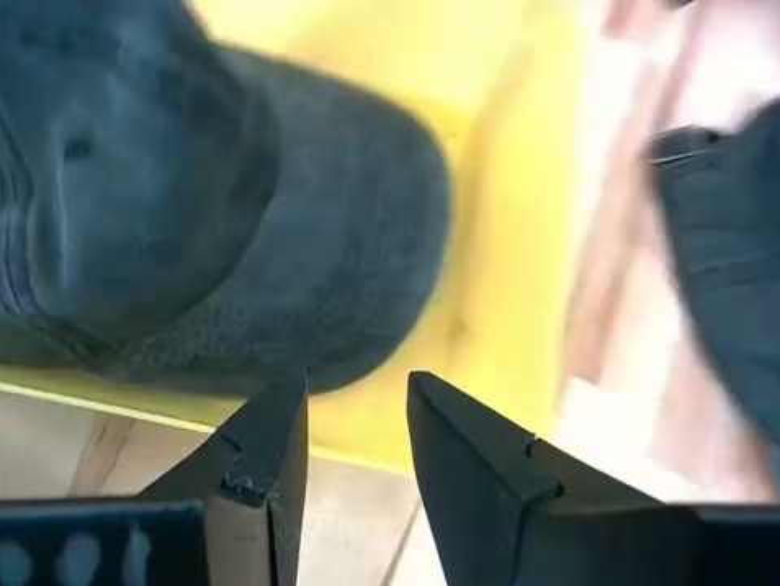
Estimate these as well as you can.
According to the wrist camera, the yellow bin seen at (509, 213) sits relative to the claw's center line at 1 cm up.
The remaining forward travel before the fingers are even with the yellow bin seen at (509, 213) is 15 cm.
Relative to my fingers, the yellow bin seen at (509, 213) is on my right.
